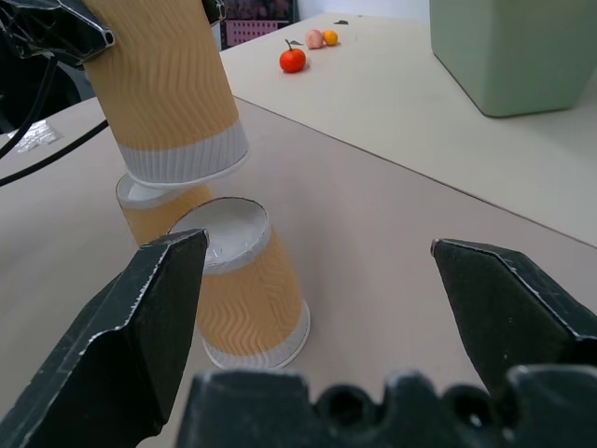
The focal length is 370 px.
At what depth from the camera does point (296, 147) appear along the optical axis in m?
0.417

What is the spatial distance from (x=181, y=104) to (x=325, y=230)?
170 mm

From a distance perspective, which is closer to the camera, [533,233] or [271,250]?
[271,250]

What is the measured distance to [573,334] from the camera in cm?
5.7

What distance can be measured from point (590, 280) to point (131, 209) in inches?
11.50

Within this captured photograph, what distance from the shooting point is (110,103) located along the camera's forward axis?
6.57 inches

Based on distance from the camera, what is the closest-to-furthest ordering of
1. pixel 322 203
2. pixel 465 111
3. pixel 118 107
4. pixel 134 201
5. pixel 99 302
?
1. pixel 99 302
2. pixel 118 107
3. pixel 134 201
4. pixel 322 203
5. pixel 465 111

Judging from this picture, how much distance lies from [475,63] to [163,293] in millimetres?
419

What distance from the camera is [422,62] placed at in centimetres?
55.9

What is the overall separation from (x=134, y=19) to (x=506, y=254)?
0.154m

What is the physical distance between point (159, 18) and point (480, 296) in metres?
0.153

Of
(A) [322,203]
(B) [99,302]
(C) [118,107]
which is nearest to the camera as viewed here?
(B) [99,302]

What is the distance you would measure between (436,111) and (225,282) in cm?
36.1

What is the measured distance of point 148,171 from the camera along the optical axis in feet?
0.592

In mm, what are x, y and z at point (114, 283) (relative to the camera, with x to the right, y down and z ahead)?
(-33, 11, 67)

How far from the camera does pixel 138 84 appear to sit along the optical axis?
157 mm

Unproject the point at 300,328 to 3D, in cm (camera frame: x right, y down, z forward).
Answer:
(0.5, 6.4, 22.4)

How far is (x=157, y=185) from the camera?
0.183m

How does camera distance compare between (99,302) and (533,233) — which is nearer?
(99,302)

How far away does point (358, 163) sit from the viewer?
0.373 metres

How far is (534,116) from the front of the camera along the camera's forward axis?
0.387 m

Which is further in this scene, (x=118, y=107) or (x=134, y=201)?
(x=134, y=201)

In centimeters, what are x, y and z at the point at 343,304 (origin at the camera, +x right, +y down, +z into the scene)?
(3.4, 5.4, 24.5)
